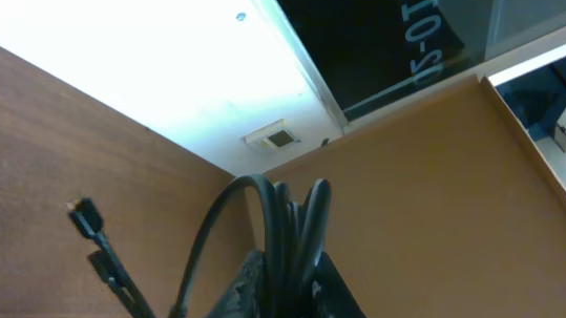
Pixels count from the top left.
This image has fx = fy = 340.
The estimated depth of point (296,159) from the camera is 1117 mm.
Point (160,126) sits 802 mm from the camera.
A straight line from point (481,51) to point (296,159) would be 622 mm long.
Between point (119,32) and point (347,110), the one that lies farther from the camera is point (347,110).
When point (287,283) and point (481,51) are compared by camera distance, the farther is point (481,51).
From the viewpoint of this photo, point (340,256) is 949 mm away.
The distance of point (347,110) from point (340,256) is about 424 mm.
